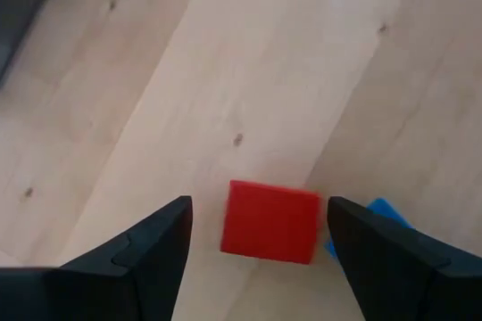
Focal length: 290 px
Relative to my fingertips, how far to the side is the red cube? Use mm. 5 millimetres right
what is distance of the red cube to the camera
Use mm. 113 millimetres
